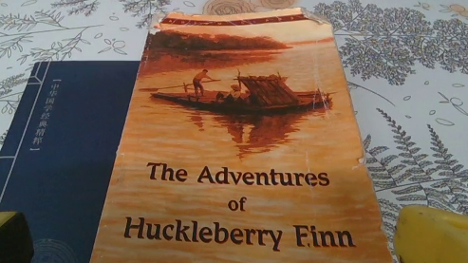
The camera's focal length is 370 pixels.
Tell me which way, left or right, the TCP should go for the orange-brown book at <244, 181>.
Right, no doubt.
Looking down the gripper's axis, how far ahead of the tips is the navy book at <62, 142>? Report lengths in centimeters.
The navy book at <62, 142>: 8.7 centimeters.
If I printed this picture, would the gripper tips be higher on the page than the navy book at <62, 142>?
No.
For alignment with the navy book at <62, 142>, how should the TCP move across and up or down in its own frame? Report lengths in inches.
You'd move 2.9 inches left and 1.3 inches down.
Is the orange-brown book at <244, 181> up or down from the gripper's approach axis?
You'd move down.
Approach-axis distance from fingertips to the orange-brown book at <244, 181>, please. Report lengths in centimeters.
5.0 centimeters forward.
